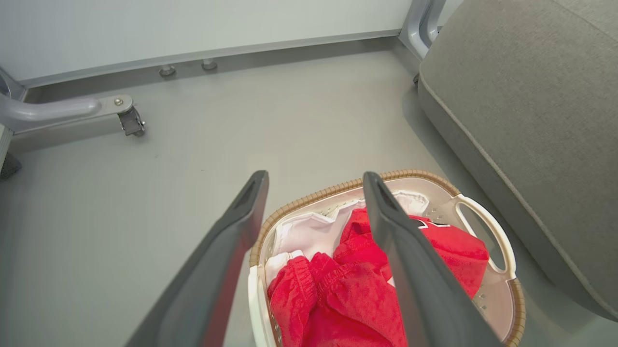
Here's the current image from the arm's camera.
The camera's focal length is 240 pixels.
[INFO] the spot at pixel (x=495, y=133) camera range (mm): 393
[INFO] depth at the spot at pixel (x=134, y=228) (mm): 358
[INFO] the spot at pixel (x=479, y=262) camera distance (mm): 266
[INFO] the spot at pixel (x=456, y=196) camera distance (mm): 322
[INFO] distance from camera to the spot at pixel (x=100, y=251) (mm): 335
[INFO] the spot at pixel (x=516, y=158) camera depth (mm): 368
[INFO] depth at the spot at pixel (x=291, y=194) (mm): 431
